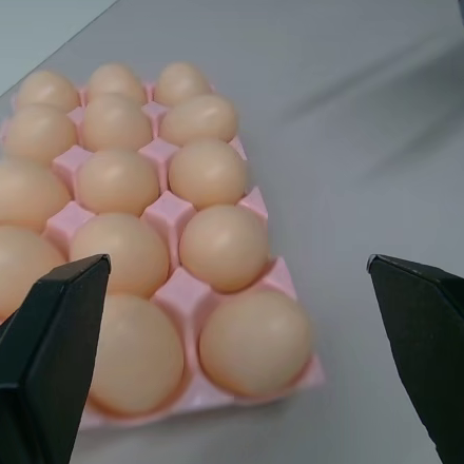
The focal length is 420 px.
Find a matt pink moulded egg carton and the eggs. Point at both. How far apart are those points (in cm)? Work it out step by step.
Matt pink moulded egg carton: at (170, 215), depth: about 19.9 cm
Eggs: at (225, 245), depth: about 17.3 cm
Gap across the image: about 2.8 cm
Depth gap = 19.9 - 17.3 = 2.6 cm
Straight-line distance = sqrt(gap across the image^2 + depth gap^2) = sqrt(2.8^2 + 2.6^2) = 3.8 cm
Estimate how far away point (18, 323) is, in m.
0.068
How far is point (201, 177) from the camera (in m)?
0.202
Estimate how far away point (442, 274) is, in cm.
8.2
